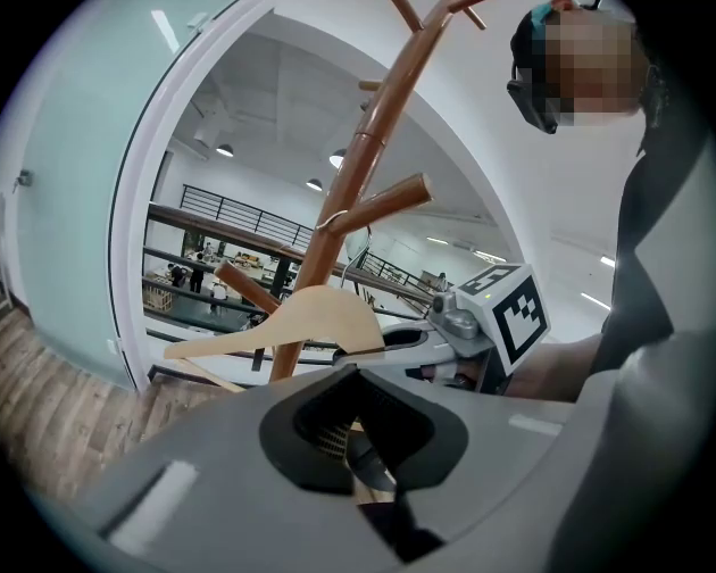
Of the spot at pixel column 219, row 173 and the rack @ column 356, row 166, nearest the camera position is the rack @ column 356, row 166.
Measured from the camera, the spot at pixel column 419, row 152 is two hundred seventy-five centimetres away.
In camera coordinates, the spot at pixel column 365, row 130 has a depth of twelve centimetres.
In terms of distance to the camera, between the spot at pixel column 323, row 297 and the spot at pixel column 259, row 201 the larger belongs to the spot at pixel column 259, row 201.
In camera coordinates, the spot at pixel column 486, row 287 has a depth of thirteen centimetres.
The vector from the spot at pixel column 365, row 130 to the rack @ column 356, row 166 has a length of four centimetres.
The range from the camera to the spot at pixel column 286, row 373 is twenty-one centimetres.
